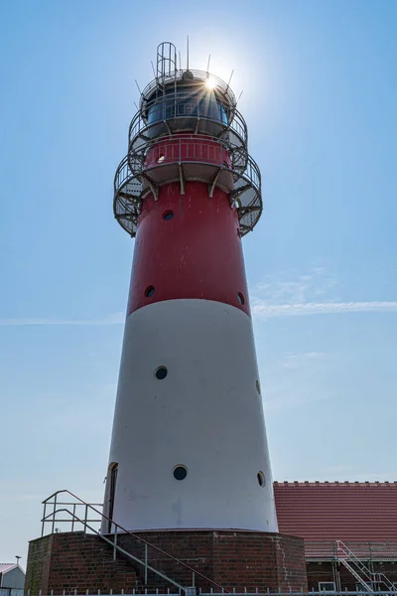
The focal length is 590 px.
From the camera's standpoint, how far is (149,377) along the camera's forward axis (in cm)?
1648

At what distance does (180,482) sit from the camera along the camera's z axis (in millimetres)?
14898

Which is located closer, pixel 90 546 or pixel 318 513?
pixel 90 546

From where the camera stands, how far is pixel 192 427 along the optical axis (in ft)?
50.9

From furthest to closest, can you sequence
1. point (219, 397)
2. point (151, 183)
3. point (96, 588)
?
point (151, 183) > point (219, 397) > point (96, 588)

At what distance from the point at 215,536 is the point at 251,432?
131 inches

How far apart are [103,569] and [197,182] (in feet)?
38.1

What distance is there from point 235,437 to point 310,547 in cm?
753

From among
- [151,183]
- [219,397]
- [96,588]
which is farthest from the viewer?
[151,183]

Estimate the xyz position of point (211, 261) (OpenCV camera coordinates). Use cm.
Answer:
(41, -110, 1786)

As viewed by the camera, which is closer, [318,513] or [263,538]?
[263,538]

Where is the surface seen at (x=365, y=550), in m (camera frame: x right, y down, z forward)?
(5.93, 8.95, 20.80)

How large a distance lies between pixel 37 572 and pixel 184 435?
4.80m

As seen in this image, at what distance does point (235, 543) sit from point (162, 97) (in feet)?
47.6

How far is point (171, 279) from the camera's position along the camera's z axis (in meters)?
17.5

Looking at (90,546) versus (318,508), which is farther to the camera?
(318,508)

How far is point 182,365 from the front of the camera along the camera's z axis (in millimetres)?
16312

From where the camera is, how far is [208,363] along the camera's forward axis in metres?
16.4

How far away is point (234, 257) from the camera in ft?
61.5

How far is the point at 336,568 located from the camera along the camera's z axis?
20.3 m

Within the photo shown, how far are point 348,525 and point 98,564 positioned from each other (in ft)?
37.9

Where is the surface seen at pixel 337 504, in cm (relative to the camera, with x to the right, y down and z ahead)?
(534, 788, 2247)

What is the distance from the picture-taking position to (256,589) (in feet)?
40.4
